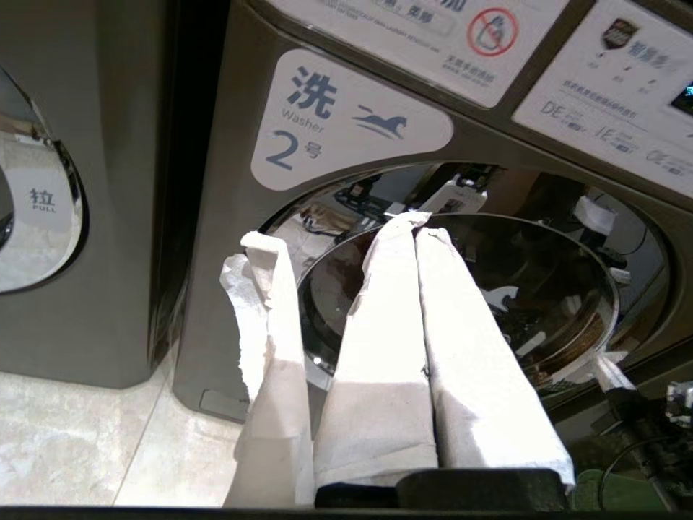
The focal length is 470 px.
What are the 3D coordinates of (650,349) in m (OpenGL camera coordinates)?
(0.401, -0.119, -0.606)

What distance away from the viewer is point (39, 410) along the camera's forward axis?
963 mm

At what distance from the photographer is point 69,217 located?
54.2cm

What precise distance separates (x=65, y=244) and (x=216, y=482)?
24.06 inches

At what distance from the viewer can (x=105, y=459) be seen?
3.080 feet

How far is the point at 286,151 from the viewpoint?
0.432m

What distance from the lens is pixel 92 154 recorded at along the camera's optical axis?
0.478 metres

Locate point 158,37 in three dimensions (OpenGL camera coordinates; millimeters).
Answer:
(-150, 177, -383)

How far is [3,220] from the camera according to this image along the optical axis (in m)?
0.552

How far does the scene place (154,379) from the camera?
1.023m

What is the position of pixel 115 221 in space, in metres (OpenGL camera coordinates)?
(-0.267, 0.045, -0.556)

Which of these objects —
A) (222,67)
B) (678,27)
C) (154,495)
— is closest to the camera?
(678,27)

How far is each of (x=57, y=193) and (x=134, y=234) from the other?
8.7 centimetres

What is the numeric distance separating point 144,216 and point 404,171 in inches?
11.73

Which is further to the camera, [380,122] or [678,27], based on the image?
[380,122]

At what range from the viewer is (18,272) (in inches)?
24.11

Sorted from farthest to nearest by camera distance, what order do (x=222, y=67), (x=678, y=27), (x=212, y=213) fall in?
1. (x=212, y=213)
2. (x=222, y=67)
3. (x=678, y=27)

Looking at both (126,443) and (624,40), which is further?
(126,443)

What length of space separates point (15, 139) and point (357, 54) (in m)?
0.343

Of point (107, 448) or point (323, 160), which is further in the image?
point (107, 448)

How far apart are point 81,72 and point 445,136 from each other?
0.309m

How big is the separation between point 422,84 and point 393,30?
0.046m

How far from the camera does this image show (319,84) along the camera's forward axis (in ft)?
1.225
